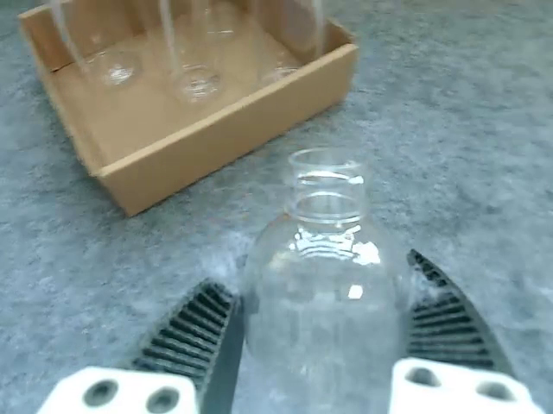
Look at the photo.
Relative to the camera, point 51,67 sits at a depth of 26.9 cm.
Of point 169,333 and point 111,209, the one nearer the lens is point 169,333.
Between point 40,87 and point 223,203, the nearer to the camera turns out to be point 223,203.
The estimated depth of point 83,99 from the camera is 26.0 cm.
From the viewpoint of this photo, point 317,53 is 24.7 cm away.
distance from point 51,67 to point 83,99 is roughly 3.8 cm
